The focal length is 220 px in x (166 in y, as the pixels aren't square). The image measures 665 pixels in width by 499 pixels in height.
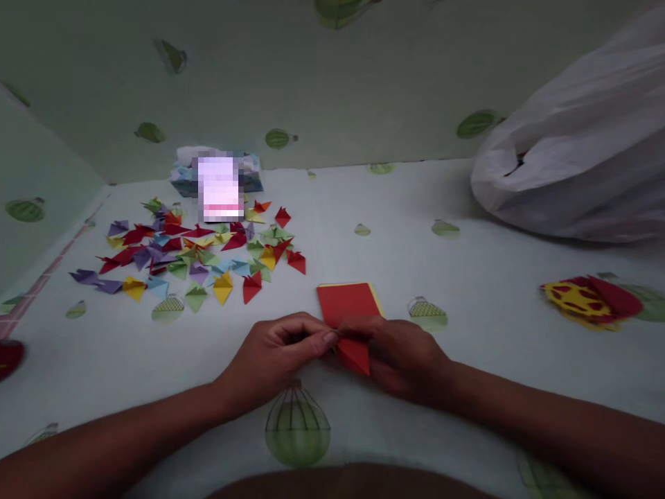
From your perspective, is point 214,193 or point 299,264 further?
point 214,193

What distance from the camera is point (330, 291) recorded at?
298 millimetres

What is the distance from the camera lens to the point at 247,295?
0.284m

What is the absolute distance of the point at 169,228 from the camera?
0.340 m

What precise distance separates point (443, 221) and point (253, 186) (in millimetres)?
364

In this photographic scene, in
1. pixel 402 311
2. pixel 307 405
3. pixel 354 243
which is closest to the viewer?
pixel 307 405

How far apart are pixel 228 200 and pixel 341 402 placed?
16.95 inches

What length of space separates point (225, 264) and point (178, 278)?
0.077 meters

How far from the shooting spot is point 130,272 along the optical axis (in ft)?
0.926

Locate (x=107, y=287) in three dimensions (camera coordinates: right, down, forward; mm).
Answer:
(-336, 77, 256)

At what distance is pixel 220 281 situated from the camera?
0.917 ft

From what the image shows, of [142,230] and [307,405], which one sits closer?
[307,405]

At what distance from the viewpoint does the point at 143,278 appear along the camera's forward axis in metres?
0.275

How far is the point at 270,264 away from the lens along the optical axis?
12.62 inches

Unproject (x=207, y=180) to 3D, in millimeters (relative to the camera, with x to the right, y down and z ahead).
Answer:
(-248, -184, 394)

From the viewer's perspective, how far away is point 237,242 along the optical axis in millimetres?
342

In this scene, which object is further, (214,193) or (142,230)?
(214,193)

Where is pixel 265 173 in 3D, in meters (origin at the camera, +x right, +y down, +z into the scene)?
(-0.155, -0.233, 0.481)

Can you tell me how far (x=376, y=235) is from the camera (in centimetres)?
39.1

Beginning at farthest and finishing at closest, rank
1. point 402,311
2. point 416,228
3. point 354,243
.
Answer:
point 416,228, point 354,243, point 402,311

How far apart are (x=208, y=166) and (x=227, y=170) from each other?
44mm

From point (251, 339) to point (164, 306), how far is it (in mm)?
171

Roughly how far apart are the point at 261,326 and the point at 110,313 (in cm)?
24.3
